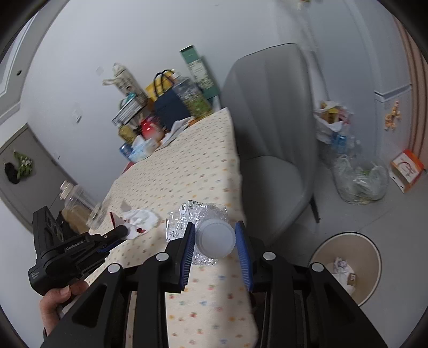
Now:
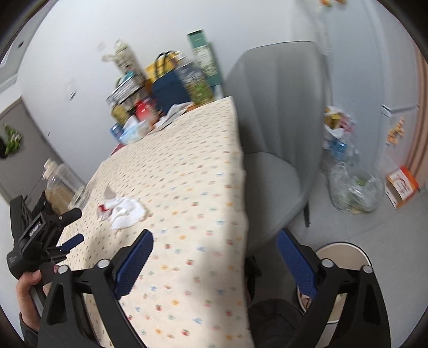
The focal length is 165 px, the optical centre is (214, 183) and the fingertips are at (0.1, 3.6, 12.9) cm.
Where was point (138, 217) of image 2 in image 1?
[153, 224]
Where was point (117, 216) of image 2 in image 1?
[134, 226]
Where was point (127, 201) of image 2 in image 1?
[141, 212]
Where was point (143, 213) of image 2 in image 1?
[157, 220]
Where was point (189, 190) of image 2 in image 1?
[194, 197]
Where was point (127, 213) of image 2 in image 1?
[143, 222]
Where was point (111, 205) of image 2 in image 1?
[127, 216]
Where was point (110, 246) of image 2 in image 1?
[129, 253]
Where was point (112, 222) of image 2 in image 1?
[130, 231]
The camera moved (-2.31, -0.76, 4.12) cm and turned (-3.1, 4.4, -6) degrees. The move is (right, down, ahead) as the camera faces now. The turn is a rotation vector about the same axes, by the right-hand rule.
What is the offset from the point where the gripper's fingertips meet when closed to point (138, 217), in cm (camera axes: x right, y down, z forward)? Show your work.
Match in image 1: (153, 224)
Lens distortion: small
Without the rotation = (153, 224) rotated by (3.1, -4.4, 6) degrees = (135, 208)
Parallax in y = 208 - 217 = -9 px, too small to triangulate
Depth by eye ≈ 27.3 cm
Right of the camera ≈ -13.7 cm
Down from the camera ≈ 6.2 cm
From the fingertips = (right, down, depth) - fingertips = (-13.7, 6.2, 27.3) - (0.1, 3.6, 12.9) = (-13.8, 2.6, 14.4) cm
Between the fingers? no
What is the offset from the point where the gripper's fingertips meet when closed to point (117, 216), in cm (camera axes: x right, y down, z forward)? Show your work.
Match in image 1: (134, 226)
Lens distortion: too large to triangulate
Depth by eye ≈ 28.6 cm
Right of the camera ≈ -19.4 cm
Down from the camera ≈ 6.7 cm
From the fingertips = (right, down, depth) - fingertips = (-19.4, 6.7, 28.6) - (0.1, 3.6, 12.9) = (-19.5, 3.1, 15.7) cm
Between the fingers? no
